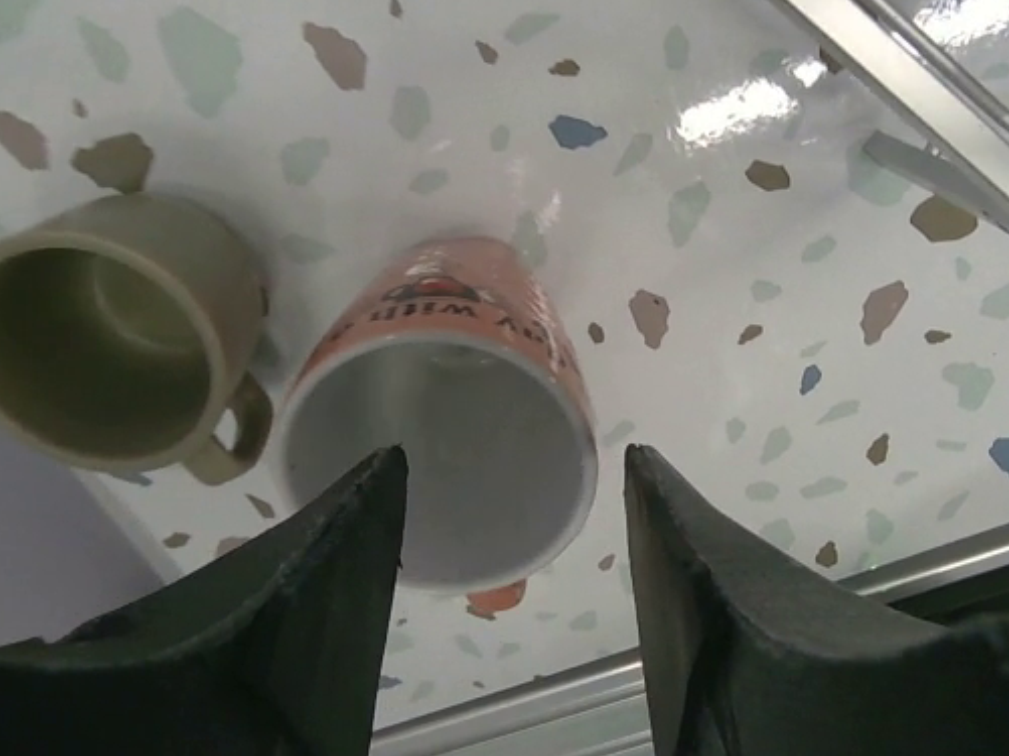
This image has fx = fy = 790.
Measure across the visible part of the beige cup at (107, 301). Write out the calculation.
Physical size ≈ 7.2 cm
Endpoints: (107, 196), (107, 472)
Apparent size = 472 - 196 = 276 px
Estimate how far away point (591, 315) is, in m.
0.25
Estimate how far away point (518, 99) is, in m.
0.22
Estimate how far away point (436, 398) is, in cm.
23.6
